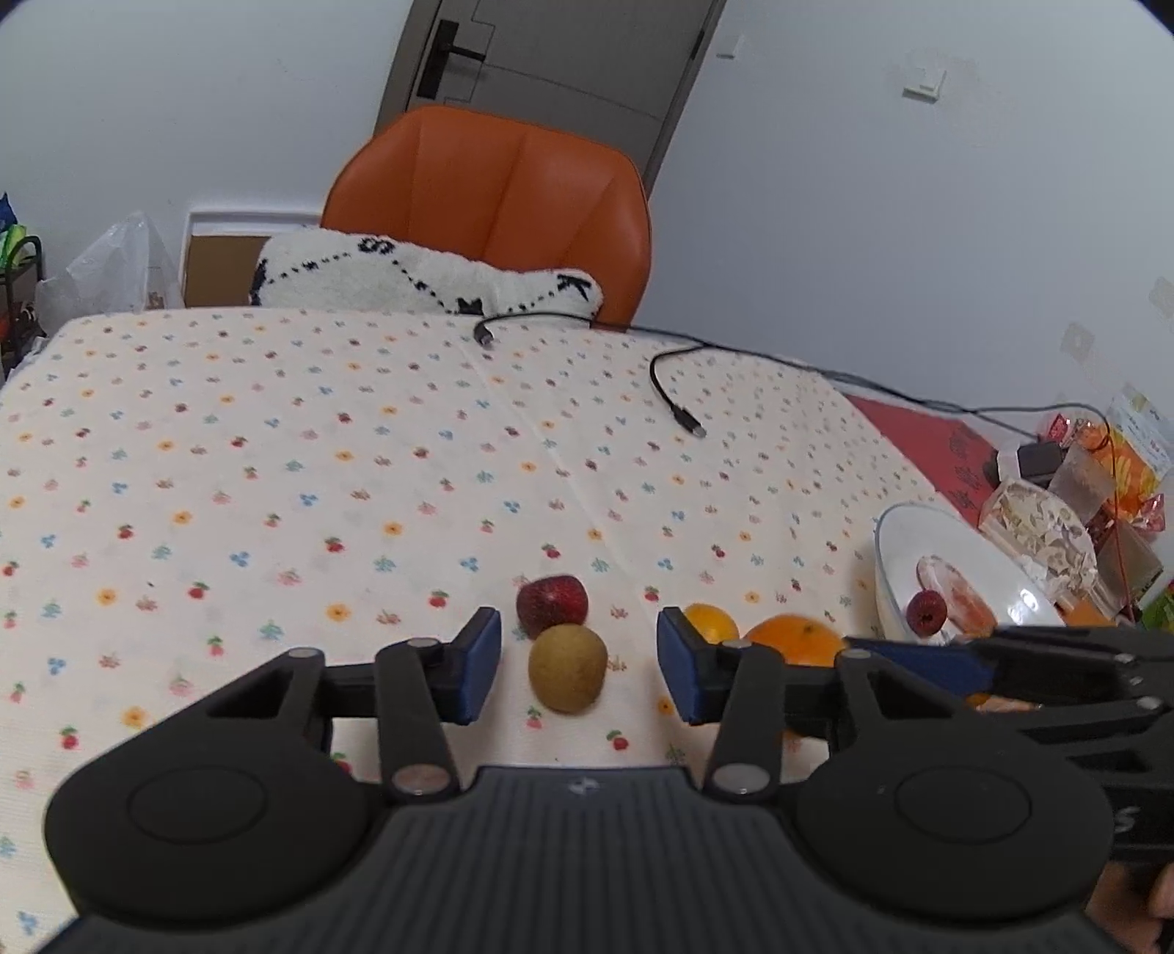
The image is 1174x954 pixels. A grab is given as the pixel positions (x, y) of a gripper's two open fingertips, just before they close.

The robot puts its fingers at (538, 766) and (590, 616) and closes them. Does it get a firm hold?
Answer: No

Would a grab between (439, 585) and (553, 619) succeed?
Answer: No

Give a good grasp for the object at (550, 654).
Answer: [[493, 691], [621, 671]]

